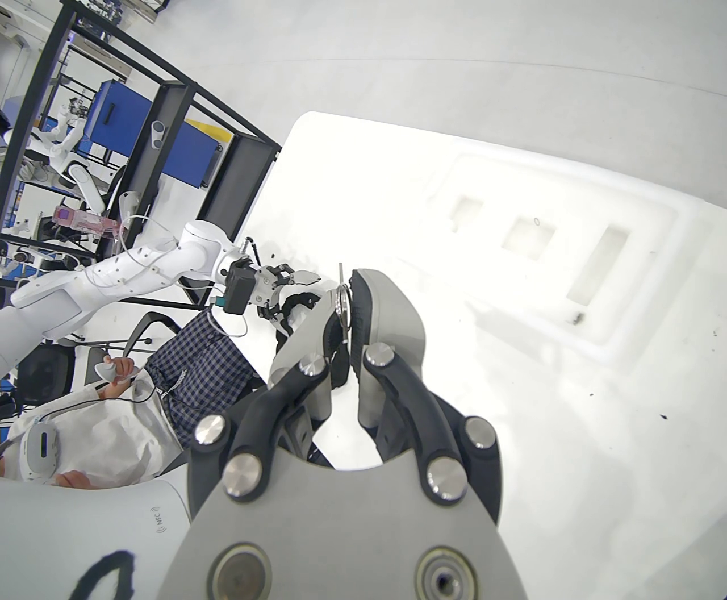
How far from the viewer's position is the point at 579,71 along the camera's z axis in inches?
34.56

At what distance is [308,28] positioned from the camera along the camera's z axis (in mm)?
1796

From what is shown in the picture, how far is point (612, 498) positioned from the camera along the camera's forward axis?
0.28m

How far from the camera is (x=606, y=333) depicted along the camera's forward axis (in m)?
0.29

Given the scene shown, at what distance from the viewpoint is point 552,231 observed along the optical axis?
1.092ft

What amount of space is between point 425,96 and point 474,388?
1316mm

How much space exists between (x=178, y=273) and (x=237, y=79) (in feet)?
8.28

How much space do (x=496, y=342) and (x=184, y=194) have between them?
2727mm

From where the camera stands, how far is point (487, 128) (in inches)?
40.54

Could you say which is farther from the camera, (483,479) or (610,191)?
(610,191)

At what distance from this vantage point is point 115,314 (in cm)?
276.7

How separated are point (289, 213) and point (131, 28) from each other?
19.828 feet

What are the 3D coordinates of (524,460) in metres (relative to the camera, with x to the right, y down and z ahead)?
(0.219, 0.224, 0.332)

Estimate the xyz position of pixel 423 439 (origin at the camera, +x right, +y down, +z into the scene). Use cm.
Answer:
(1.6, 3.6, 6.3)

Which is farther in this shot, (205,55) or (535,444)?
(205,55)

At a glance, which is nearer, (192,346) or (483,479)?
(483,479)

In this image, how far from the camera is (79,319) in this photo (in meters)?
0.46
